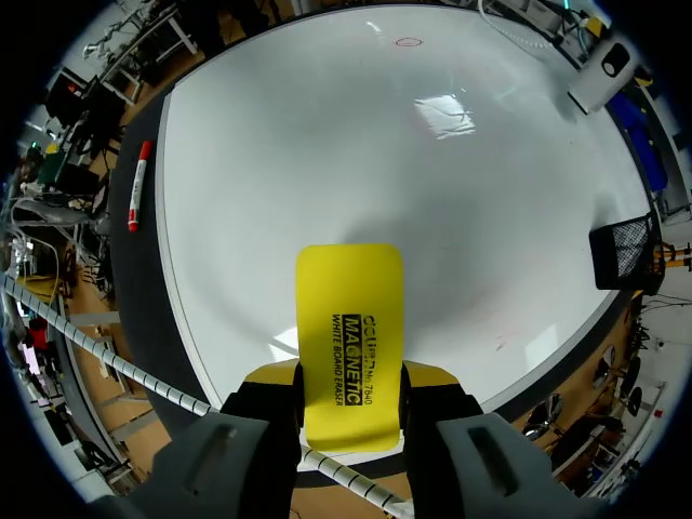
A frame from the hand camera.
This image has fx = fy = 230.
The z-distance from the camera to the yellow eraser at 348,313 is 0.090 m.
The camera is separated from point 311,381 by 0.088 m.
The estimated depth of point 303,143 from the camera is 0.180 m.
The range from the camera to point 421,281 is 0.166 m.
